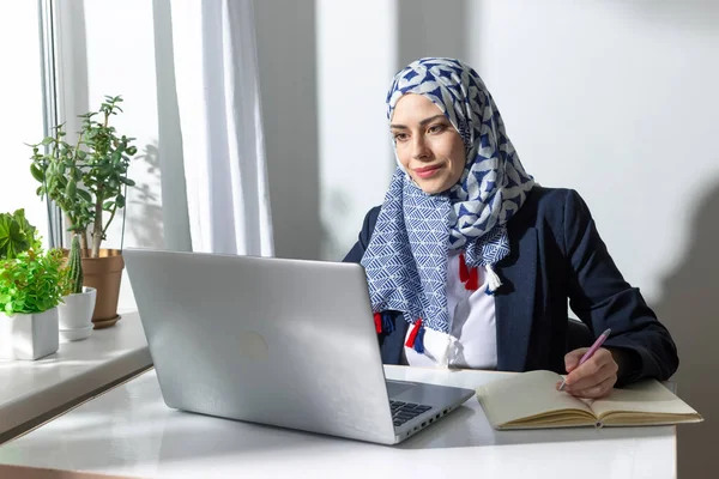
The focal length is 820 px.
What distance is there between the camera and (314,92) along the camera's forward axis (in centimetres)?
240

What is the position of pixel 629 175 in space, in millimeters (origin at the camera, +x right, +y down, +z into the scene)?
(711, -169, 2166)

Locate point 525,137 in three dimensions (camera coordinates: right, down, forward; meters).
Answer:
(0.45, -0.28, 2.23)

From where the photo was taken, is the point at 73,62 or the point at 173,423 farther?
the point at 73,62

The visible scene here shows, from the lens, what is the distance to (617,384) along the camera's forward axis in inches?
51.2

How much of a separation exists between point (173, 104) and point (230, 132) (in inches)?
10.4

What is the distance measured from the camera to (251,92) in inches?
84.7

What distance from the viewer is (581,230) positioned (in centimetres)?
171

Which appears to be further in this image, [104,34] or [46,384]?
[104,34]

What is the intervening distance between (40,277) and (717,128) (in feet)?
5.41

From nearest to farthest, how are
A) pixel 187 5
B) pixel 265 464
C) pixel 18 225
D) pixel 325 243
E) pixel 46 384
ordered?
pixel 265 464, pixel 46 384, pixel 18 225, pixel 187 5, pixel 325 243

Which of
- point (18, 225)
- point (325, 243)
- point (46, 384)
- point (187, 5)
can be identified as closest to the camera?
point (46, 384)

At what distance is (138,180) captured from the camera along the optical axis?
6.84 feet

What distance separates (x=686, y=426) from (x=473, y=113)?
1099 mm

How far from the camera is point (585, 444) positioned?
41.2 inches

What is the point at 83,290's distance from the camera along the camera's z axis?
170cm

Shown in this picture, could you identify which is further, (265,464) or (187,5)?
(187,5)

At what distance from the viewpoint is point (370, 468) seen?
97 centimetres

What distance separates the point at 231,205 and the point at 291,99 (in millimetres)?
457

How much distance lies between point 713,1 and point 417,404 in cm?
147

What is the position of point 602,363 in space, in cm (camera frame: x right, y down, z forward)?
(36, 18, 121)

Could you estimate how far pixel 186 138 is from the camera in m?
2.03

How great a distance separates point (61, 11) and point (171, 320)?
50.0 inches
